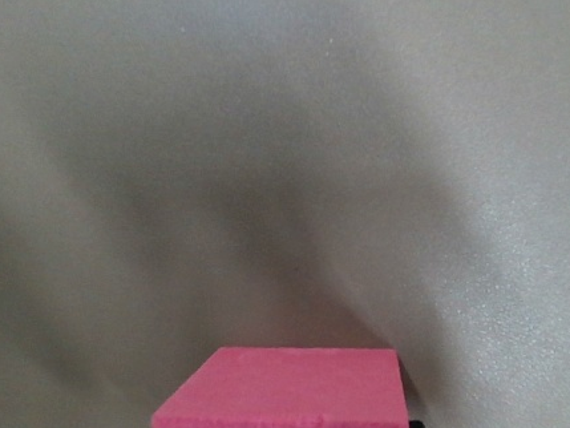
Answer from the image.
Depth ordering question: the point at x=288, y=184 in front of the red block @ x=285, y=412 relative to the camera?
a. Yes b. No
b

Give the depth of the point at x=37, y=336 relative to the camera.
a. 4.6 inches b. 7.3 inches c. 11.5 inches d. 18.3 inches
b

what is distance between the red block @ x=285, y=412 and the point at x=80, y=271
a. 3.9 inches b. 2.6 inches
a

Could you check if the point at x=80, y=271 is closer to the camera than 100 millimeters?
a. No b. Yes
a

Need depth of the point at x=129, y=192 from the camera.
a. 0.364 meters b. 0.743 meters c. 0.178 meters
c

